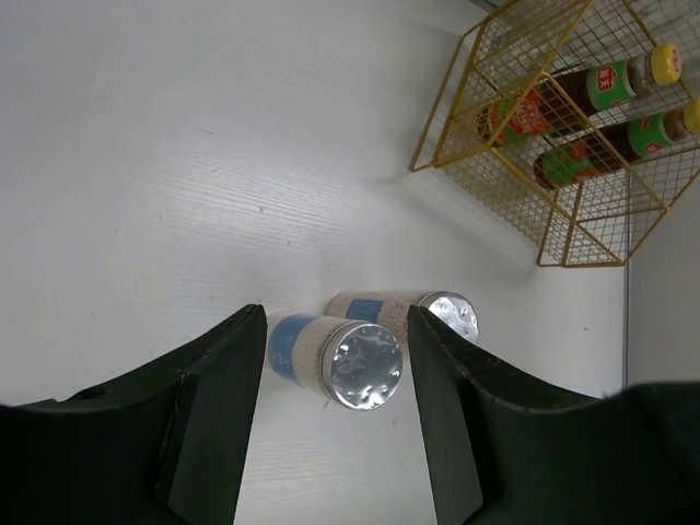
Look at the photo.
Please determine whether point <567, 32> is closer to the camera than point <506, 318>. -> yes
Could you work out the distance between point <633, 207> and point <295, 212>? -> 662 millimetres
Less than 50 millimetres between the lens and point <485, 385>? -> no
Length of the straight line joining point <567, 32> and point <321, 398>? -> 413 millimetres
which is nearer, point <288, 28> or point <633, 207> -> point <288, 28>
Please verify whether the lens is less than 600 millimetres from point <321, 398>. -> yes
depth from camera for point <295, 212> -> 420 millimetres
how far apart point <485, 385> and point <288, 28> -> 443 millimetres
